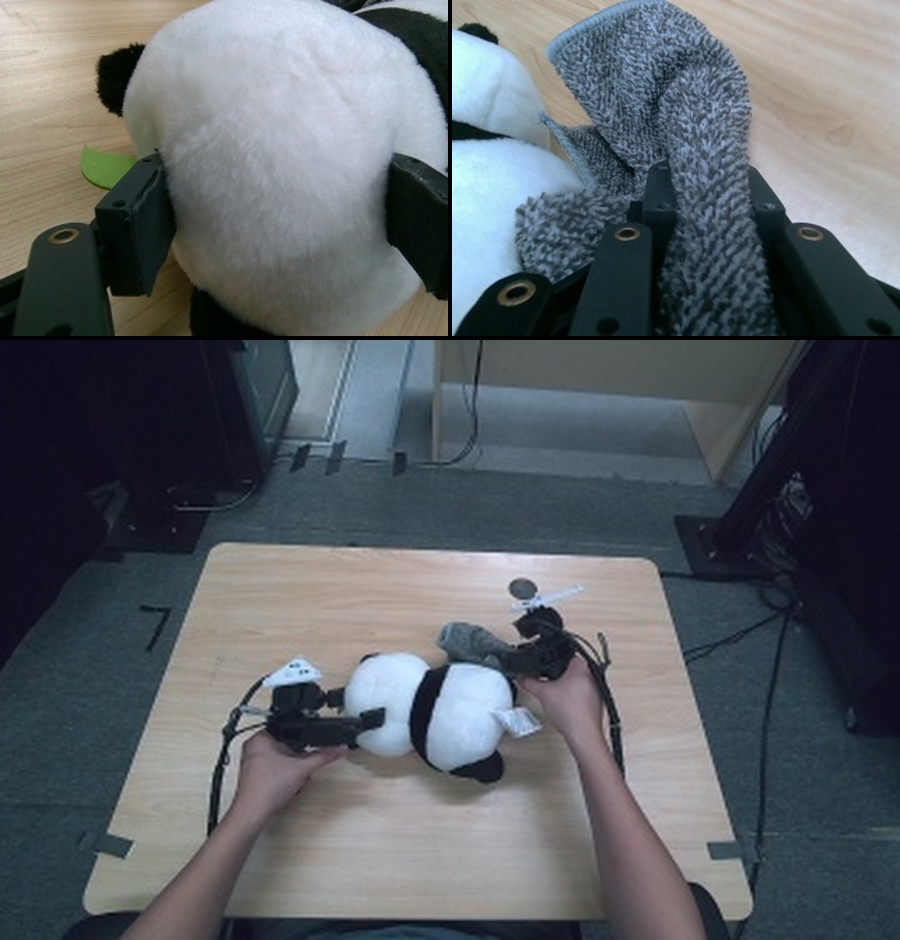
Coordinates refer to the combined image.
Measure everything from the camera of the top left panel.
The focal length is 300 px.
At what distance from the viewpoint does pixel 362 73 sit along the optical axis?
0.343 feet

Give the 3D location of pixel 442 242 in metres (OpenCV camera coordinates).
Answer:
(0.049, 0.017, 0.065)

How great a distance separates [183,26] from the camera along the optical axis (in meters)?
0.096

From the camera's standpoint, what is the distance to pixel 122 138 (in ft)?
0.572

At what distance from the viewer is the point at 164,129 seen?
0.093 metres

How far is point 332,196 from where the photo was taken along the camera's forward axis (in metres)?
0.081

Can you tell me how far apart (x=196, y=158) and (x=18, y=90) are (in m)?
0.138

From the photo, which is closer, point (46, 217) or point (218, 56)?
point (218, 56)

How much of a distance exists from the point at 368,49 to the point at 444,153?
0.148ft

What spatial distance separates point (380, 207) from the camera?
0.086 metres

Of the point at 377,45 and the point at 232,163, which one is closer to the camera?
the point at 232,163

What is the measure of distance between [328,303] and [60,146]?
0.143 metres

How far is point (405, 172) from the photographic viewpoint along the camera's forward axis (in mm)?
78

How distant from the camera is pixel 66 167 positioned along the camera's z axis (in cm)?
15.2

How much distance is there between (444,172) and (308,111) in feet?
0.178

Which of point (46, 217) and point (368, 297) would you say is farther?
point (46, 217)

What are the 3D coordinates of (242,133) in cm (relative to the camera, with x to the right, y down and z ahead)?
(0.5, -0.9, 8.3)

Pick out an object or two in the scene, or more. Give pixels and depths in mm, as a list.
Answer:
- plush panda [298, 140]: 85 mm
